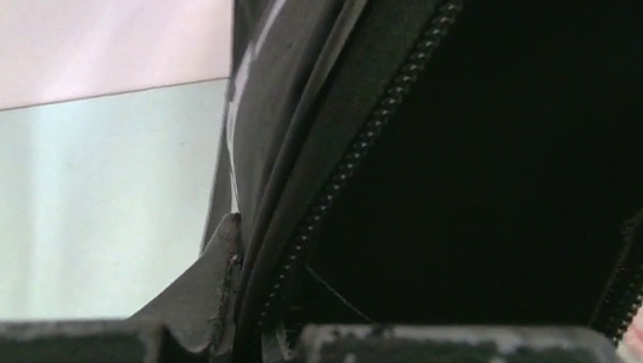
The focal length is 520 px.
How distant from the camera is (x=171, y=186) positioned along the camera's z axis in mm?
515

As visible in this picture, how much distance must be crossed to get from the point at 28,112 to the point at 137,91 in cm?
12.4

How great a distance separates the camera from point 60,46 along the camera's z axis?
0.453m

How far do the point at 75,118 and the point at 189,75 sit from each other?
0.434 feet

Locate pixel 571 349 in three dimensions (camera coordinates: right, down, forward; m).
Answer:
(0.016, 0.011, 0.036)

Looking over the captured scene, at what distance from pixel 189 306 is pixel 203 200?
0.439m

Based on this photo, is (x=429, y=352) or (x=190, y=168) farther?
(x=190, y=168)

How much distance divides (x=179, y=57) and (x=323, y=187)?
0.468m

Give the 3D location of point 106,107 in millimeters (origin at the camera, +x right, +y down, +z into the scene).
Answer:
(-235, -81, 542)

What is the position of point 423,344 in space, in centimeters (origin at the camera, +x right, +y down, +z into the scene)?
(0.6, 1.0, 3.5)

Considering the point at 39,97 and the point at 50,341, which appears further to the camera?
the point at 39,97

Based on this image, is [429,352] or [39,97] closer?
[429,352]

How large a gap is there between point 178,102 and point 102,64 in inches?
3.46

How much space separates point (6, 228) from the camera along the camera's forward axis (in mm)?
492

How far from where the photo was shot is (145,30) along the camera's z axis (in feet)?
1.497

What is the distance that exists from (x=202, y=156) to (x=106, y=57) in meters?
0.135

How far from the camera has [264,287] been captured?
80mm

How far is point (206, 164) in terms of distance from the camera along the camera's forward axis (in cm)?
52.3

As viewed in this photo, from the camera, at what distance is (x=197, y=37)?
0.478 m

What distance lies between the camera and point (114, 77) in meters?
0.518

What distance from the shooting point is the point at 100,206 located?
0.504m
